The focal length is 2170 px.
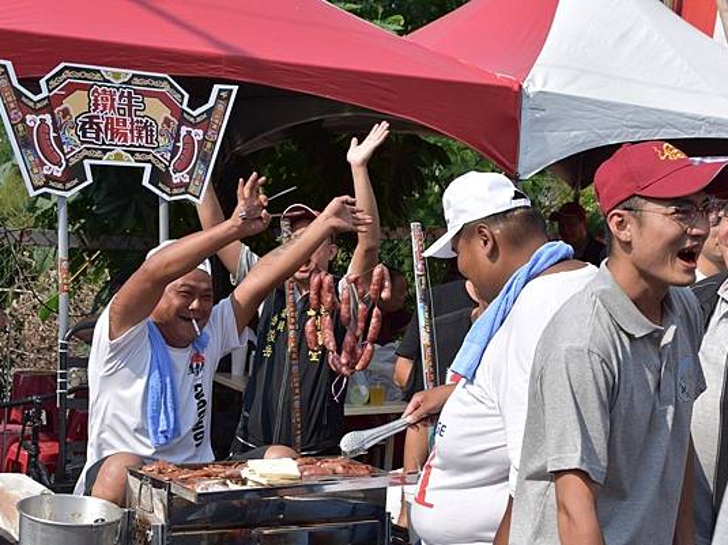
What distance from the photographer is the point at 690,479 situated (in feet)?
17.2

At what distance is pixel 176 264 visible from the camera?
722 centimetres

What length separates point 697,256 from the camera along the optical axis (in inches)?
187

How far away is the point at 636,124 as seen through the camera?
12646 mm

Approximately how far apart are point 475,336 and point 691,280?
1.59 metres

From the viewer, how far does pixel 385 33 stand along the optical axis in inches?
497

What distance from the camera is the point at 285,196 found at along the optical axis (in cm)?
1707

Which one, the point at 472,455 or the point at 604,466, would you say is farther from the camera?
the point at 472,455

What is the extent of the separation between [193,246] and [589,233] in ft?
35.9

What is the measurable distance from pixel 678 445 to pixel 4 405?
6.13 metres

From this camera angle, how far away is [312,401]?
989 cm

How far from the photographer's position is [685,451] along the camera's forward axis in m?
4.86

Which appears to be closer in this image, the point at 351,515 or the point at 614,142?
the point at 351,515

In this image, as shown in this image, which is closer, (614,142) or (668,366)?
(668,366)

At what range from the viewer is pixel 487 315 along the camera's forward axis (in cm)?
626

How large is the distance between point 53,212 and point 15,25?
7.21 m

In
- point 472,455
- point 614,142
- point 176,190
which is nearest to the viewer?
point 472,455

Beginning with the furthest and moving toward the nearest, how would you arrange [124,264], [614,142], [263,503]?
[124,264] > [614,142] > [263,503]

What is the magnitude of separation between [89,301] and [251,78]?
8434 mm

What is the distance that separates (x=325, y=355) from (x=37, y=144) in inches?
79.5

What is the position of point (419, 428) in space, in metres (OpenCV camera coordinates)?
(0.22, 0.61, 8.40)

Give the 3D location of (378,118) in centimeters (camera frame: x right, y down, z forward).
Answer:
(11, -108, 1523)

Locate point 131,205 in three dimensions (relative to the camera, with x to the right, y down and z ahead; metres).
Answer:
(-1.51, -0.43, 14.06)
